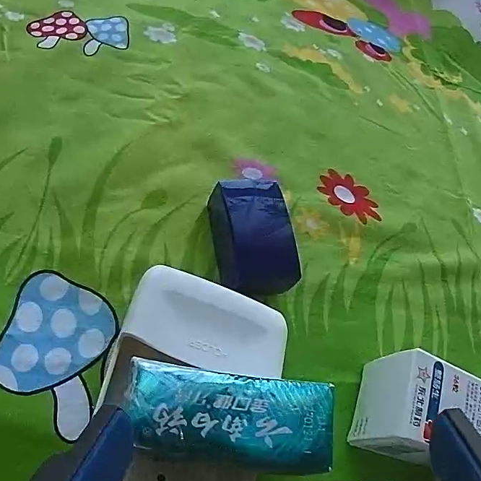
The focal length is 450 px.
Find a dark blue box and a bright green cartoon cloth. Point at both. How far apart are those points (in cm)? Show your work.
Dark blue box: at (255, 235), depth ≈ 18.5 cm
Bright green cartoon cloth: at (143, 115), depth ≈ 20.8 cm
Gap across the image ≈ 8.9 cm
Depth gap = 20.8 - 18.5 = 2.3 cm
Distance = √(gap across the image² + depth gap²) = √(8.9² + 2.3²) = 9.2 cm
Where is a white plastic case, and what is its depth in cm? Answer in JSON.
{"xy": [208, 328], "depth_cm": 16.0}
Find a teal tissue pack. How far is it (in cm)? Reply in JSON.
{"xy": [233, 427], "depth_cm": 13.5}
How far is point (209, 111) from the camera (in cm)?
22.8
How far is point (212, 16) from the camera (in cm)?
26.0
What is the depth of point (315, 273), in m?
0.22
